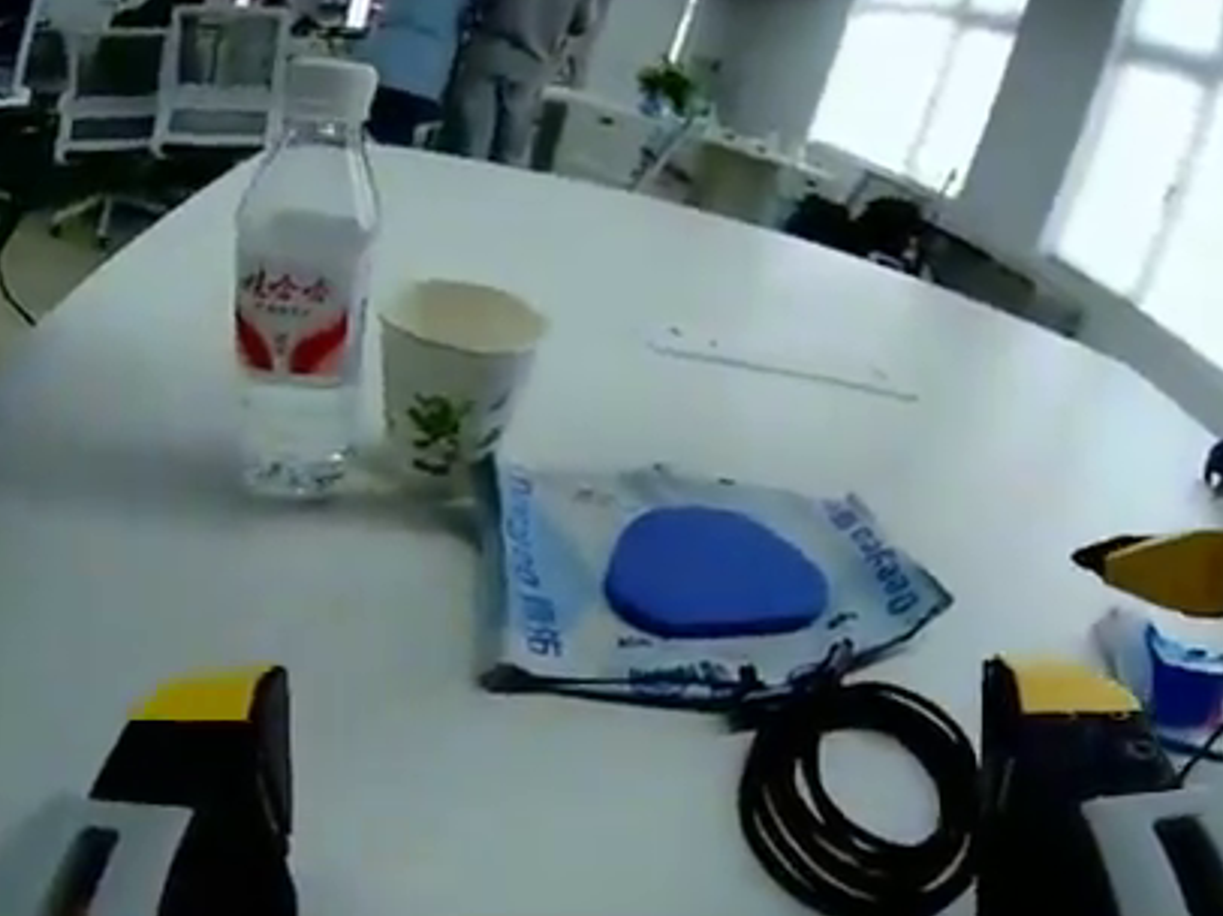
[request] If the image's left-right axis were kept as is, which side of the blue packet at (700, 570) would the paper cup be on: right or left?
[reply] left
[request] Reading the image line by line, starting at the top like a page of text, which of the paper cup or the blue packet at (700, 570) comes later?
[reply] the blue packet
[request] Placing ten identical items end to end, which would make the longer row: ten of the blue packet at (700, 570) or the paper cup?
[reply] the blue packet
[request] Suppose the blue packet at (700, 570) gets the label 'smaller item' and the paper cup gets 'larger item'. Is that labeling mistaken?
[reply] yes
[request] A graduated filter darkens the photo progressively toward its top edge. Which of the paper cup or the blue packet at (700, 570) gets darkened more?
[reply] the paper cup
[request] In a mirror-image copy of this photo, is the paper cup to the left or right of the blue packet at (700, 570)?
[reply] right
